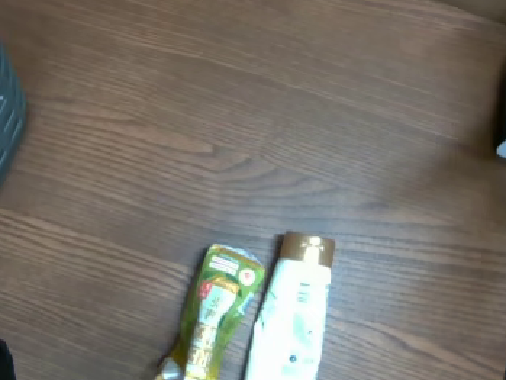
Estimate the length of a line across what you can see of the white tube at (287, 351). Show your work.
Physical span ~ 5.9 cm
Endpoints: (253, 343), (319, 359)
Span in pixels = sqrt((319 - 253)**2 + (359 - 343)**2) = 68 px
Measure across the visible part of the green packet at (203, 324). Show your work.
Physical span ~ 4.8 cm
Endpoints: (181, 315), (231, 337)
Span in pixels = sqrt((231 - 181)**2 + (337 - 315)**2) = 55 px
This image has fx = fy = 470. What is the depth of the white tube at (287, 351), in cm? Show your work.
Distance from the camera = focal length * physical span / span in pixels = 470 * 5.9 / 68 = 40.8 cm
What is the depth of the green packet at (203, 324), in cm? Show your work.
Distance from the camera = focal length * physical span / span in pixels = 470 * 4.8 / 55 = 41.0 cm
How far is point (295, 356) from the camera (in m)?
0.405
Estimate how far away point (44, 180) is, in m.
0.446
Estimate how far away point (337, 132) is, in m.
0.492
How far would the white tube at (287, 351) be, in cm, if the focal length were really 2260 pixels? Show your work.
Distance from the camera = focal length * physical span / span in pixels = 2260 * 5.9 / 68 = 196.1 cm
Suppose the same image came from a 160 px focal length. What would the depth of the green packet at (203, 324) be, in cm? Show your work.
Distance from the camera = focal length * physical span / span in pixels = 160 * 4.8 / 55 = 14.0 cm
